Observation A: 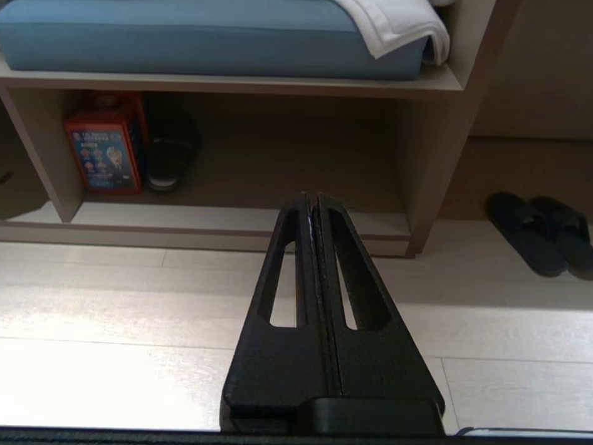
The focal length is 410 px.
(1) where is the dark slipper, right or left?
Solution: right
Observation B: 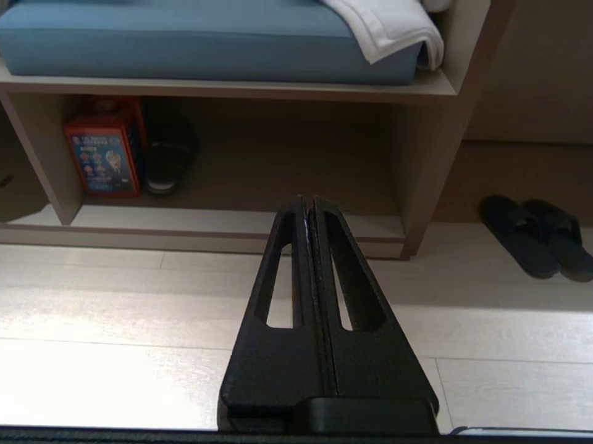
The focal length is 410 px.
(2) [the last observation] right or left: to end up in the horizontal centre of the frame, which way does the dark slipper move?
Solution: left
